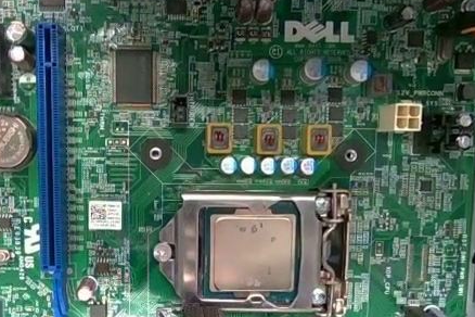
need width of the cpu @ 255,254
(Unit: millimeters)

about 32 millimeters

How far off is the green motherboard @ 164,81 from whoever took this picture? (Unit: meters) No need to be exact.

about 0.16 meters

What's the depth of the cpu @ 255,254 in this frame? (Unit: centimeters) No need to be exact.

about 16 centimeters

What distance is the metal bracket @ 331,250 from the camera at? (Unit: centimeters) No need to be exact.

about 17 centimeters

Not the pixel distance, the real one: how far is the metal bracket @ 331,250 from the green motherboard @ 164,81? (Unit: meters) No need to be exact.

about 0.09 meters

